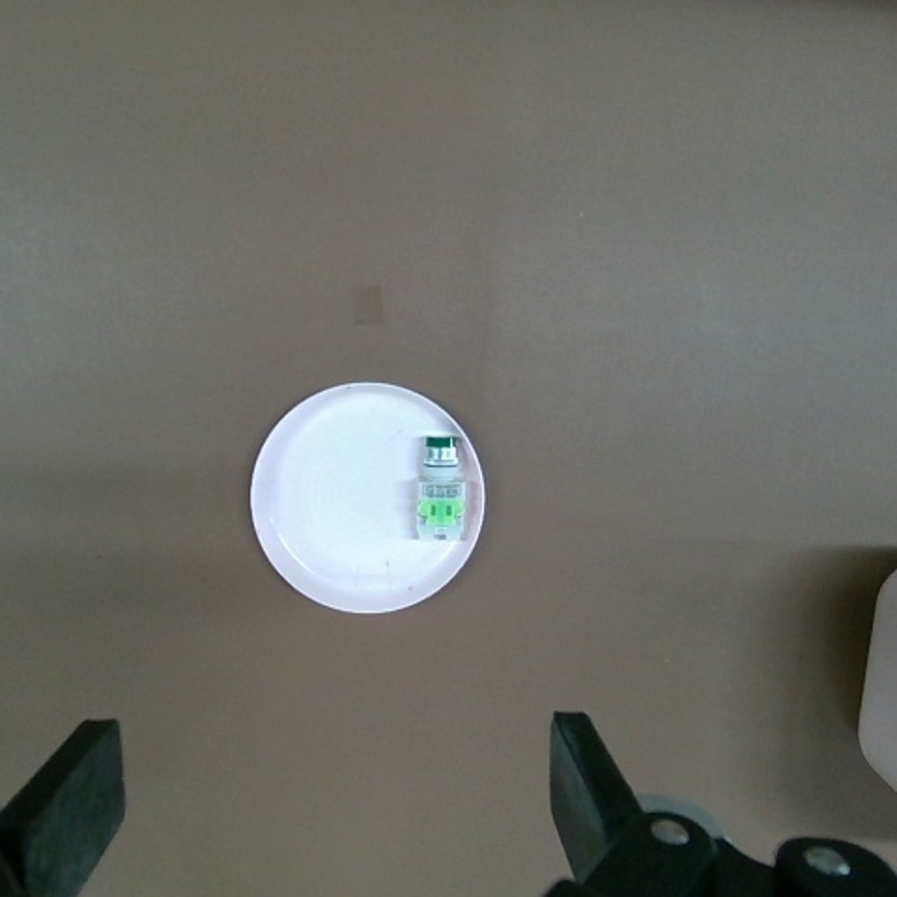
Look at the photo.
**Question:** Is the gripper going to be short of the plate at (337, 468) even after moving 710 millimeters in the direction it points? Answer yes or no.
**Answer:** No.

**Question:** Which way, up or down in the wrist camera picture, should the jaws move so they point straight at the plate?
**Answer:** Nudge it up.

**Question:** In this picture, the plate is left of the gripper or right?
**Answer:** Confirmed: left.

